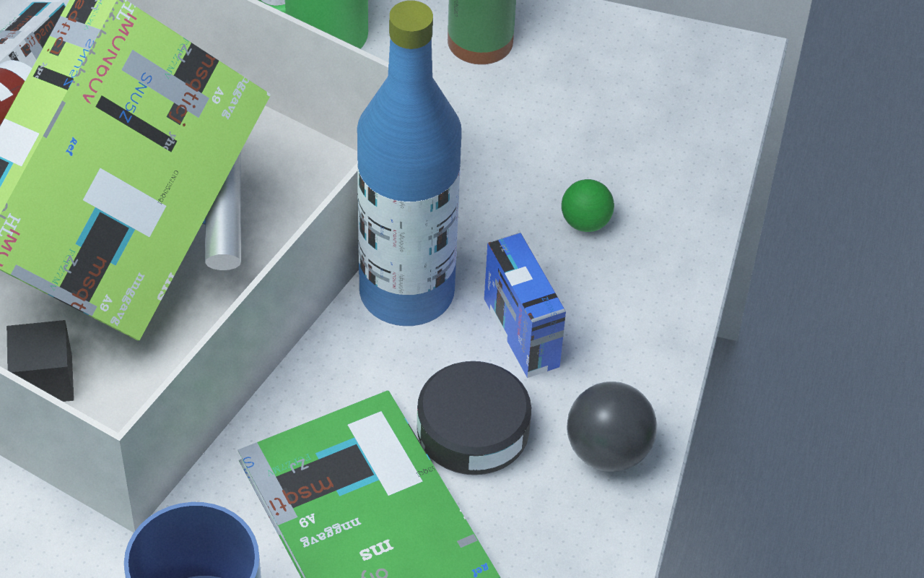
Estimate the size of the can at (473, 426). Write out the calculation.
True size ≈ 8.7 cm
Edge pixels: (473, 361), (473, 474)
Size in the image = 474 - 361 = 113 px
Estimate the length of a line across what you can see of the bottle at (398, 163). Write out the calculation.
True size ≈ 7.4 cm
Edge pixels: (357, 163), (460, 163)
Size in the image = 460 - 357 = 103 px
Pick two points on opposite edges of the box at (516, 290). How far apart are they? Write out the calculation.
True size ≈ 11.1 cm
Edge pixels: (490, 242), (559, 367)
Size in the image = sqrt((559 - 490)^2 + (367 - 242)^2) = 143 px
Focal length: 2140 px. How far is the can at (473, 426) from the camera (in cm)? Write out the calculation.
Depth = focal length * true size / size in the image = 2140 * 8.7 / 113 = 164.8 cm
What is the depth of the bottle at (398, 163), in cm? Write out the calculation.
Depth = focal length * true size / size in the image = 2140 * 7.4 / 103 = 153.7 cm
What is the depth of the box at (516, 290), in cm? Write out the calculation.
Depth = focal length * true size / size in the image = 2140 * 11.1 / 143 = 166.1 cm
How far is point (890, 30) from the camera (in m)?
2.891
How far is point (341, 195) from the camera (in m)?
1.606
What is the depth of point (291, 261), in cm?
157.8
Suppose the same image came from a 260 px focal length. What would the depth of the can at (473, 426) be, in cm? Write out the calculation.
Depth = focal length * true size / size in the image = 260 * 8.7 / 113 = 20.0 cm
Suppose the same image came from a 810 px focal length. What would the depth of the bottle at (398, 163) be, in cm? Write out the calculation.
Depth = focal length * true size / size in the image = 810 * 7.4 / 103 = 58.2 cm
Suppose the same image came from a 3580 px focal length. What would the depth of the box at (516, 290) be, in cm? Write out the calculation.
Depth = focal length * true size / size in the image = 3580 * 11.1 / 143 = 277.9 cm
